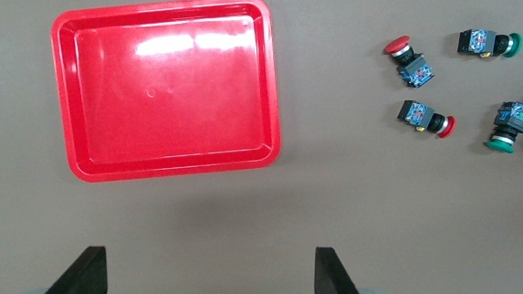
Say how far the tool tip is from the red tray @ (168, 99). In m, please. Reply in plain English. The Euclidean distance from the gripper fingertips to the red tray @ (168, 99) is 0.426 m.
